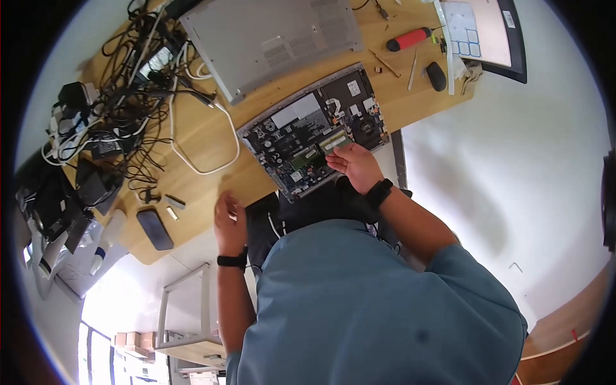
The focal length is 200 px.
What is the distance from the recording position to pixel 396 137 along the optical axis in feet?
4.189

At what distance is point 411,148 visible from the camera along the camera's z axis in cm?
115.2

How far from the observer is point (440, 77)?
16.90 inches

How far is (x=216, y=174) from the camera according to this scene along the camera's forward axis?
418 millimetres

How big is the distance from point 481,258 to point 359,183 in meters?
0.706

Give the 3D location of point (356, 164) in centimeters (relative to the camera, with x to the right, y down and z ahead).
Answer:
(8.7, -7.7, 40.7)

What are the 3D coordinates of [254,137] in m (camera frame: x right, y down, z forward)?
(-0.129, -0.134, 0.391)

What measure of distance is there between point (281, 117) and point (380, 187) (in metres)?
0.254

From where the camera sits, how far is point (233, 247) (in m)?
0.387

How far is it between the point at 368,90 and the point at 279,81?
20.9 centimetres

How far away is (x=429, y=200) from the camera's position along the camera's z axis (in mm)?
1056

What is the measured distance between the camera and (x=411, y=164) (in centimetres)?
124.7

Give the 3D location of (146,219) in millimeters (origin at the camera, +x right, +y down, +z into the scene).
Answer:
(-454, 52, 387)

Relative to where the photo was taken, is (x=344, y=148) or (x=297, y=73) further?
(x=344, y=148)

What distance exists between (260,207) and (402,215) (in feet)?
1.739

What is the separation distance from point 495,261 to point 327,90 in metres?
0.946

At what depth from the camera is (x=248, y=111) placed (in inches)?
14.56

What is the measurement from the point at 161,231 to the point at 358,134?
59.1cm

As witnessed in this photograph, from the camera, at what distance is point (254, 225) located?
651mm
